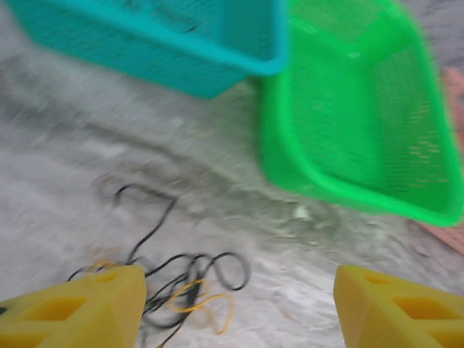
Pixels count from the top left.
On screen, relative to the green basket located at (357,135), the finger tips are lower.
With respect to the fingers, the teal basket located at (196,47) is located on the left.
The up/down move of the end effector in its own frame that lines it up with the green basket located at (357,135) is 2.4 inches down.
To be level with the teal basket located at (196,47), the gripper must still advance 6.8 inches.
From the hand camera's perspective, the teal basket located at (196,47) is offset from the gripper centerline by 2.6 inches up.
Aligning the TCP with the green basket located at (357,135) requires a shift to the right.
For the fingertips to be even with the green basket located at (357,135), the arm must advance 13.7 inches.
